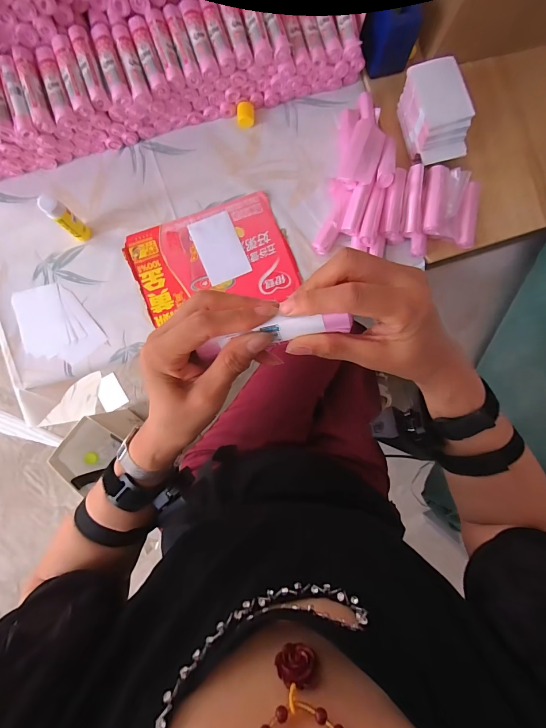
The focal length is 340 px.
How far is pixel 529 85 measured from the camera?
66.2cm

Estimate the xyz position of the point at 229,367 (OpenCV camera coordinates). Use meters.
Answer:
(-0.031, 0.002, 0.239)

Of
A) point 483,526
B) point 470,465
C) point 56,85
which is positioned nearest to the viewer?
point 470,465

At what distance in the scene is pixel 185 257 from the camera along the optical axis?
614 millimetres

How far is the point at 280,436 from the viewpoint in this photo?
0.556 m

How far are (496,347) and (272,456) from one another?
1.647ft

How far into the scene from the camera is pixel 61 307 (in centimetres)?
60.1

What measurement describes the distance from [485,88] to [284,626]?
949 mm

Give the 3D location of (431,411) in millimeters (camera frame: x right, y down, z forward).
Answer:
(143, 43, 301)

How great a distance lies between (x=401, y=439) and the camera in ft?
1.016

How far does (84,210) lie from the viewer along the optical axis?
2.002 feet

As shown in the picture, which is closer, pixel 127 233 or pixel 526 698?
pixel 526 698

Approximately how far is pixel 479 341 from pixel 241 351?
0.611m

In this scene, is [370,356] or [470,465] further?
[470,465]

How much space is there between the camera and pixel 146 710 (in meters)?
0.173

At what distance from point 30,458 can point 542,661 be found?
4.414 ft

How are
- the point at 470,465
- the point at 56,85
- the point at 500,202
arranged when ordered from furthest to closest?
the point at 500,202, the point at 56,85, the point at 470,465

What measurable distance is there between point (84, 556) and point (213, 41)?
740mm

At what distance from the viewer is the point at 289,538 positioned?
0.287 meters

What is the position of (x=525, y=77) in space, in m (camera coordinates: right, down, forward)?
(0.500, -0.567, 0.663)

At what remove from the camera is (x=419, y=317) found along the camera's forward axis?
215 mm

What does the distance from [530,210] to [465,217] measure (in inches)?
6.00

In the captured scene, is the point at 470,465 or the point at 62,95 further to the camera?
the point at 62,95
